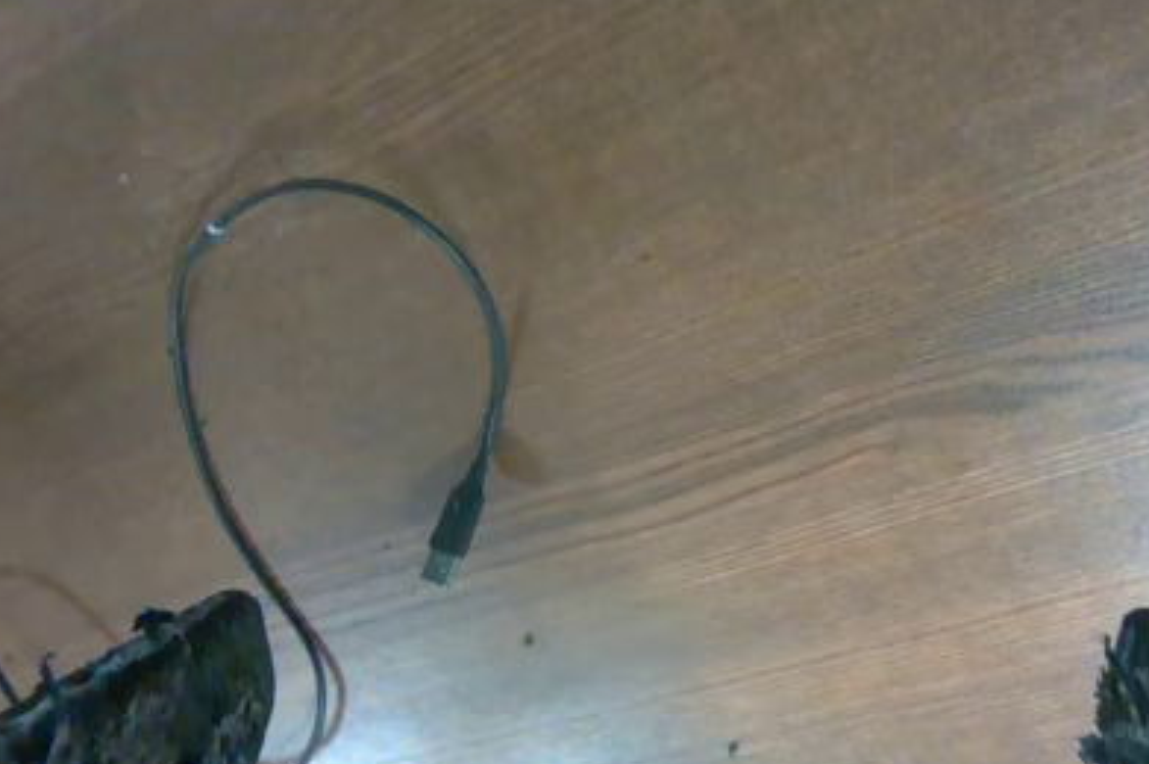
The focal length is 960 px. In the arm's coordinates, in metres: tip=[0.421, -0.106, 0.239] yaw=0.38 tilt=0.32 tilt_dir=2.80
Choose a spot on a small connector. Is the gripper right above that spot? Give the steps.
Small connector: at (454, 533)
Where the gripper would land: (873, 253)
Gap right in the image: about -0.166 m
Gap up in the image: about -0.127 m
Image right, in the arm's axes = (cos(yaw), sin(yaw)) = (cos(0.38), sin(0.38)) = (0.929, 0.371)
Image up, in the arm's axes = (-sin(yaw), cos(yaw)) = (-0.371, 0.929)
Move = gap right * image right + gap up * image up = -0.166 * (0.929, 0.371) + (-0.127) * (-0.371, 0.929) = (-0.107, -0.180) m
Target = tip + move = (0.421, -0.106) + (-0.107, -0.180) = (0.314, -0.286) m
Length of the move = sqrt((-0.107)^2 + (-0.180)^2) = 0.209 m
Lined up (within 0.02 m)? 0.209 >= 0.02, so no
